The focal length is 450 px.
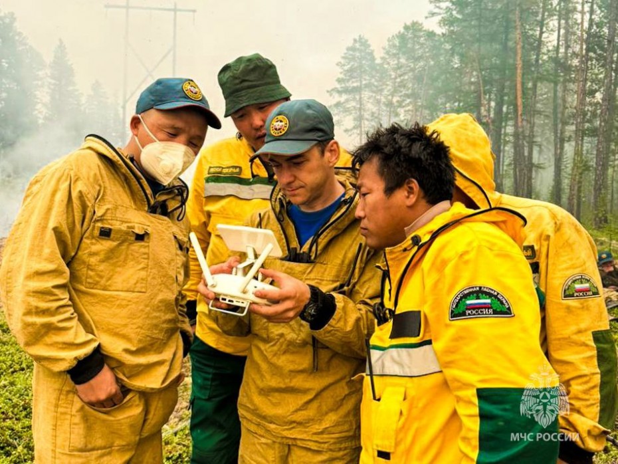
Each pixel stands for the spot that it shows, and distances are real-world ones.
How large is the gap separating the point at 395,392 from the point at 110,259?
1.34m

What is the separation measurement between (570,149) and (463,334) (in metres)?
42.9

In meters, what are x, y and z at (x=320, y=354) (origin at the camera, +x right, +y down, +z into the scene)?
(0.05, 0.56, 2.05)

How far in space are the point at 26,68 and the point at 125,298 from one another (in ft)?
106

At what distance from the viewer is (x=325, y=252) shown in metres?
2.13

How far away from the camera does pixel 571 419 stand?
75.1 inches

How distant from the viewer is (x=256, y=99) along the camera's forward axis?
9.25 ft

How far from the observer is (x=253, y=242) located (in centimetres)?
177

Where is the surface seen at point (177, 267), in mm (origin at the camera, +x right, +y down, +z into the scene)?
(-667, 180, 2277)

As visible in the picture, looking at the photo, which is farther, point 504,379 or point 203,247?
point 203,247

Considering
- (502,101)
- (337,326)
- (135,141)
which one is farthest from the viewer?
(502,101)

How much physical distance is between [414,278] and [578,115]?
1954 cm

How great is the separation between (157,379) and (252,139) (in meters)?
1.58

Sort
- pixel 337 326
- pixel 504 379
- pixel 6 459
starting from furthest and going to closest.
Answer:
pixel 6 459, pixel 337 326, pixel 504 379

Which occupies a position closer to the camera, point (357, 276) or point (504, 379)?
point (504, 379)

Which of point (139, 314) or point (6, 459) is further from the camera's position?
point (6, 459)

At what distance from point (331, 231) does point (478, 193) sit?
67 cm

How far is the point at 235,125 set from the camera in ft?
9.69

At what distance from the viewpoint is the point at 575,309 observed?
1.99 metres

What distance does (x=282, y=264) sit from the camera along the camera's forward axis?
7.00 feet

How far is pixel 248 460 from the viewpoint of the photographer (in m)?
2.19

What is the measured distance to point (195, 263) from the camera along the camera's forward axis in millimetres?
3262

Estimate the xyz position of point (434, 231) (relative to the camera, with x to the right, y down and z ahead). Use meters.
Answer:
(0.43, 0.00, 1.56)
